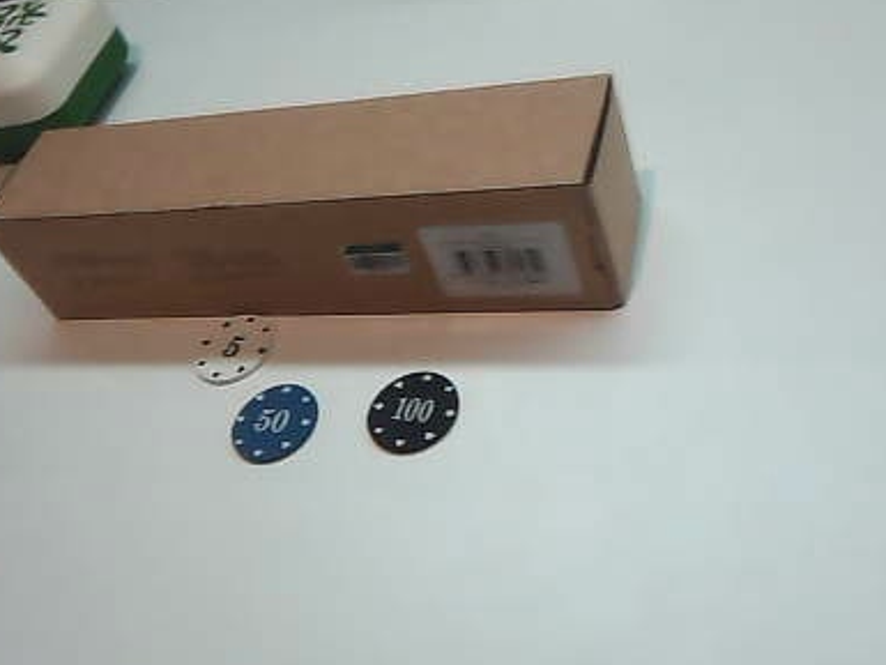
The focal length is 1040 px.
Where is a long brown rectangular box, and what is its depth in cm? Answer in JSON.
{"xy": [321, 196], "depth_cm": 41.3}
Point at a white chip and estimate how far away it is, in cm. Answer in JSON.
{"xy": [233, 350], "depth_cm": 47.0}
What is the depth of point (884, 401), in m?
0.356
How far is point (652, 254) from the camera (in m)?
0.431
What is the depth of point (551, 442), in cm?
38.7
